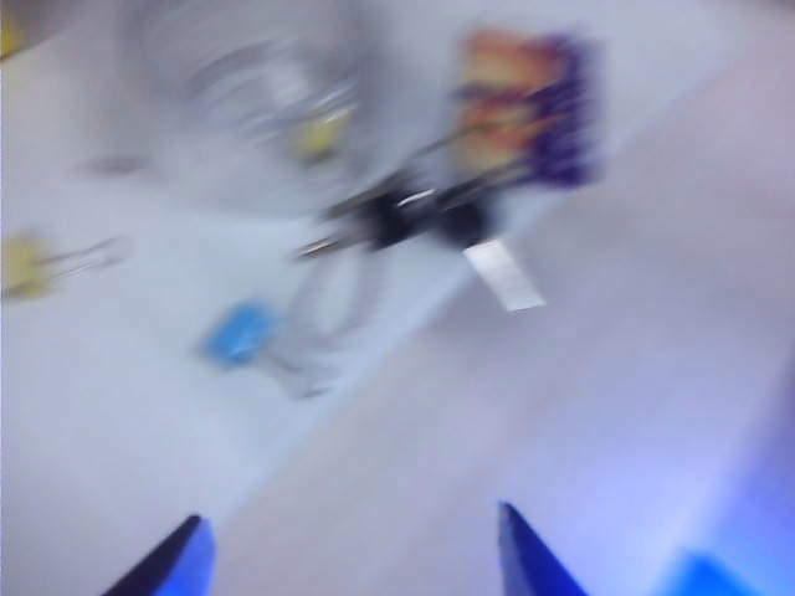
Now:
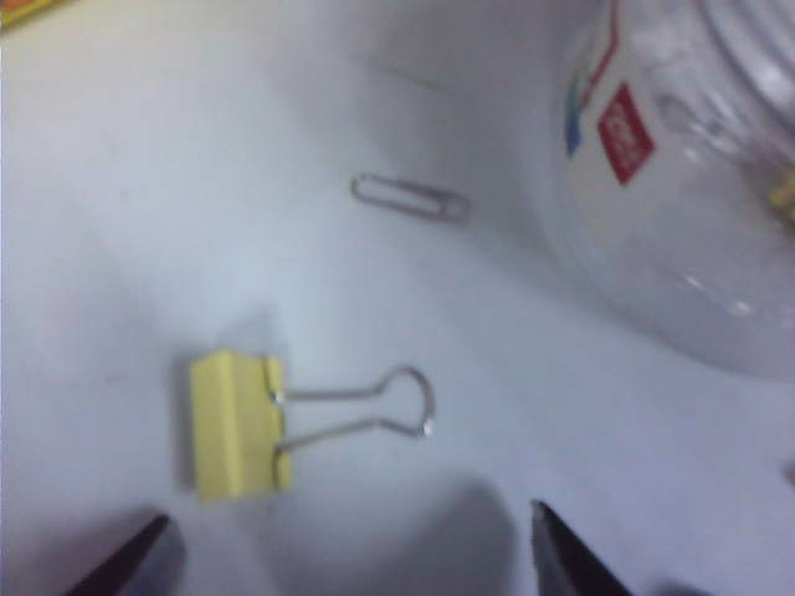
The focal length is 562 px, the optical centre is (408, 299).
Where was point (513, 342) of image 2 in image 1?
[161, 223]
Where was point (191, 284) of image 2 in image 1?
[0, 223]
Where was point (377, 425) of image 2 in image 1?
[92, 267]
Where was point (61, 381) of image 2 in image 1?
out of view
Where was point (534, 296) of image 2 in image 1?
[172, 202]
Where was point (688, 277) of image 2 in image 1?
[247, 182]
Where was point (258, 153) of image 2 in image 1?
[33, 160]
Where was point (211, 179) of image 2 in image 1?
[9, 176]
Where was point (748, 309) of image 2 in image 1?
[275, 192]
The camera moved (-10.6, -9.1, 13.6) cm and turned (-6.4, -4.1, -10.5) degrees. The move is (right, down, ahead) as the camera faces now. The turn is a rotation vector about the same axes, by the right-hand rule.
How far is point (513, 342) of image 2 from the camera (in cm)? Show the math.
In image 1: (161, 223)
Lens distortion: small
With the camera's turn undone = (161, 223) rotated by (6.4, 4.1, 10.5) degrees = (225, 121)
Shift in x = 225 - 513 = -288 px
Pixels from centre = 225 - 408 = -183 px
Depth = (focal length · move right - pixels from centre · move ahead) / shift = (562 · (-10.6) - (-183) · 13.6) / (-288) = (-5957.2 - (-2488.8)) / (-288) = -3468.4 / (-288) = 12.0 cm
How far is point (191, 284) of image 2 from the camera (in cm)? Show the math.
In image 1: (0, 223)
Lens distortion: small
With the camera's turn undone = (0, 223) rotated by (6.4, 4.1, 10.5) degrees = (73, 94)
Shift in y = 94 - 284 = -190 px
Pixels from centre = 94 - 299 = -205 px
Depth = (focal length · move down - pixels from centre · move ahead) / shift = (562 · (-9.1) - (-205) · 13.6) / (-190) = (-5114.2 - (-2788)) / (-190) = -2326.2 / (-190) = 12.2 cm
